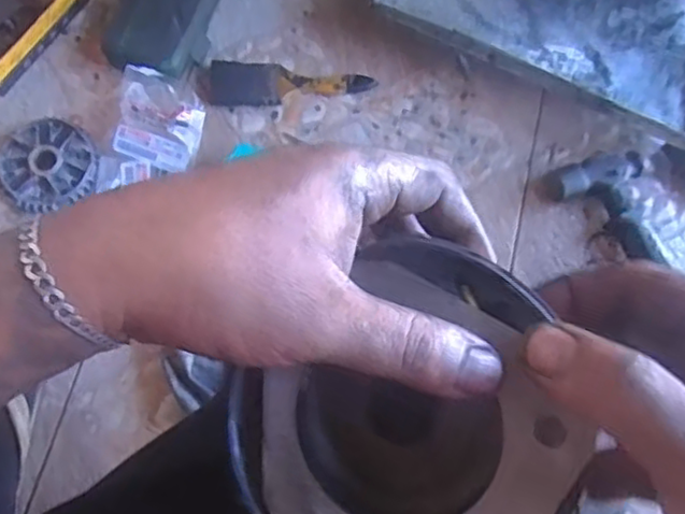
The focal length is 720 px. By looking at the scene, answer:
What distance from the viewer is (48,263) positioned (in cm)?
19.2

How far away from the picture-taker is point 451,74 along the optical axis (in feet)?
2.842

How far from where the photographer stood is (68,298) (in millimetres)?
194

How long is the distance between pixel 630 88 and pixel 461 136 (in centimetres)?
19.4

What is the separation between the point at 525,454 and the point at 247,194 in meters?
0.115

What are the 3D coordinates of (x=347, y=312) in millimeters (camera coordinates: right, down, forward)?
(1, 15, 204)

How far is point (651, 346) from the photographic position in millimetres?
241

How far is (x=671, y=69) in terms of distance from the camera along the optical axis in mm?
880

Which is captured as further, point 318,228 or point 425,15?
point 425,15

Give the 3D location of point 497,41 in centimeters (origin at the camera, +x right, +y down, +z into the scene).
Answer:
(17.2, -24.4, 83.4)

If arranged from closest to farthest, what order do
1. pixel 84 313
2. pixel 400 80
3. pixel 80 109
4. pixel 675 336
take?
pixel 84 313
pixel 675 336
pixel 80 109
pixel 400 80

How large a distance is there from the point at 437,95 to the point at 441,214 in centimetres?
62.8

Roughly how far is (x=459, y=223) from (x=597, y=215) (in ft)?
2.021

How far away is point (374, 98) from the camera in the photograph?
842 mm

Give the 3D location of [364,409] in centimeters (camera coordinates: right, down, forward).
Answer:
(0.7, 5.7, 27.9)

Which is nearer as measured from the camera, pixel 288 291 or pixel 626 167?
pixel 288 291

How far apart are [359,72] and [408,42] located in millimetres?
71

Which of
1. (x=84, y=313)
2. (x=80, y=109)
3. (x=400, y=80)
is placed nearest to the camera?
(x=84, y=313)

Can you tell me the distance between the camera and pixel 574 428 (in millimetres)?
226

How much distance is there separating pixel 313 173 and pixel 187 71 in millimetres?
621

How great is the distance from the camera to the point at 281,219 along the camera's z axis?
207mm

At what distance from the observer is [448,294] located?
24.0 cm

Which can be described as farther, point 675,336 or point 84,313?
point 675,336
